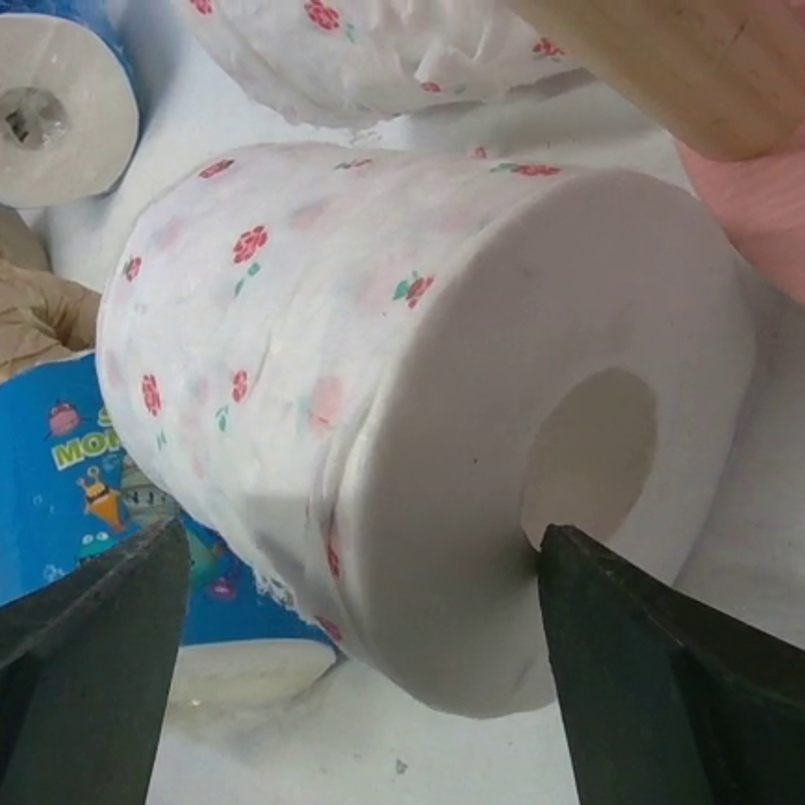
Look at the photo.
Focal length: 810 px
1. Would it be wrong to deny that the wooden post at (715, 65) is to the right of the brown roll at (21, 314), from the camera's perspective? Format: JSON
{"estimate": "yes"}
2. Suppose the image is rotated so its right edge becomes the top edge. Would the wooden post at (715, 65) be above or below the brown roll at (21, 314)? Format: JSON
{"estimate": "above"}
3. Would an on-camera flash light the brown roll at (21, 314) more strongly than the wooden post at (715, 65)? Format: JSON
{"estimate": "no"}
